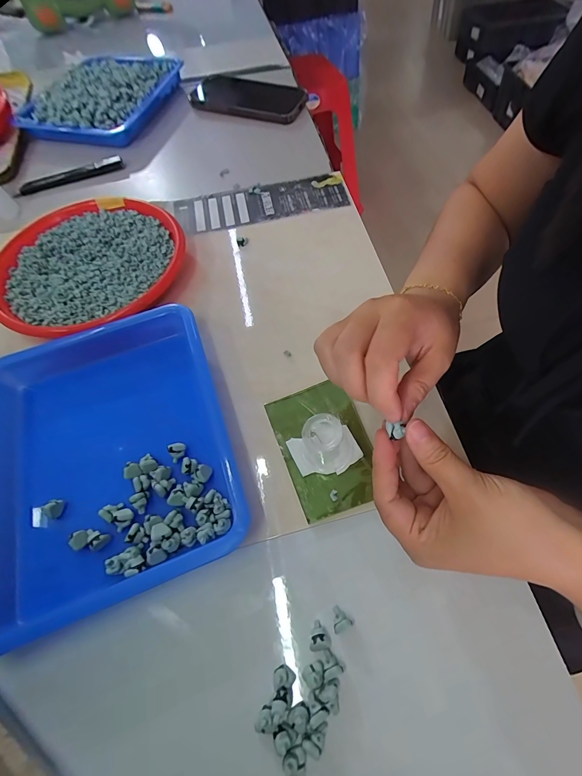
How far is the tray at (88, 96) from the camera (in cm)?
48.0
